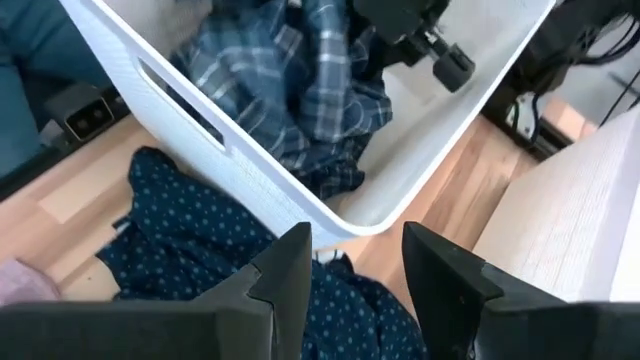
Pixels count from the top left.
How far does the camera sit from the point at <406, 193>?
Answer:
184 mm.
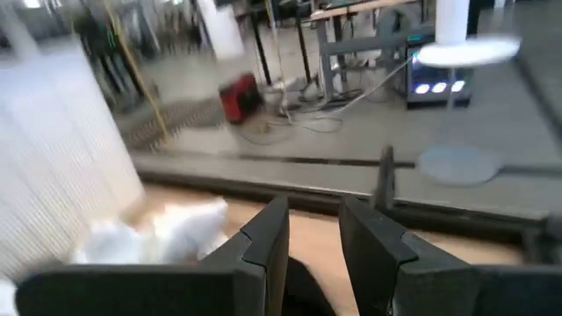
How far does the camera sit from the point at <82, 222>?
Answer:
336 mm.
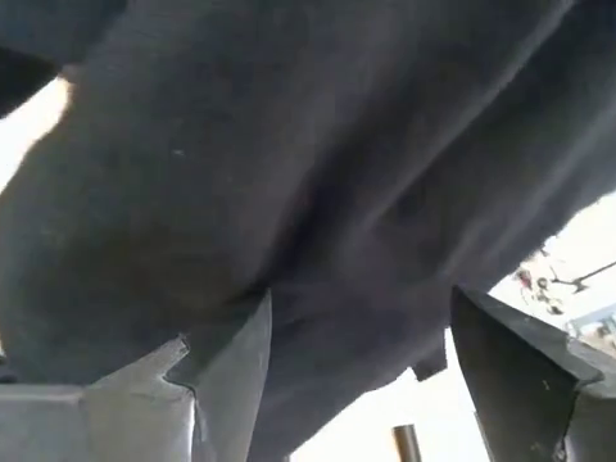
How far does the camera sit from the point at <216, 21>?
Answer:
80 mm.
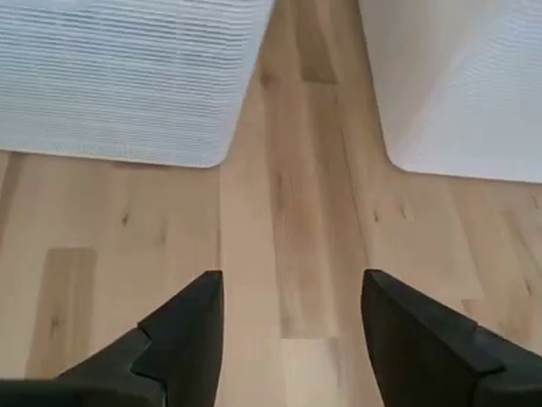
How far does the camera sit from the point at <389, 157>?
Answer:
415 mm.
